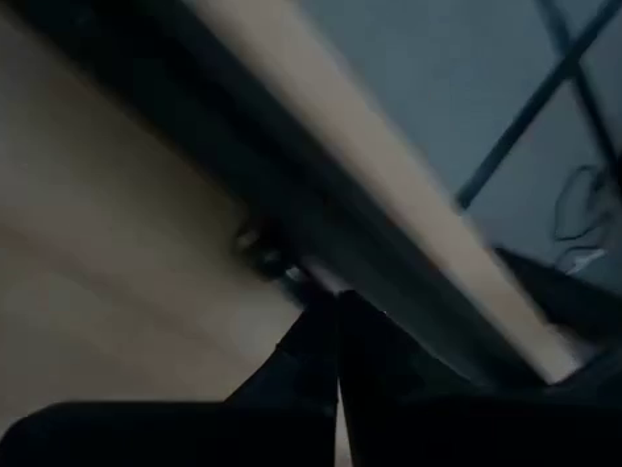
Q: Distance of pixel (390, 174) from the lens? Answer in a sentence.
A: That's 11.1cm.
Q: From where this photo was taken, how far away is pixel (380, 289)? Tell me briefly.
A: About 12.5cm.
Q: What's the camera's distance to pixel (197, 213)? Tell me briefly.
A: About 9.9cm.
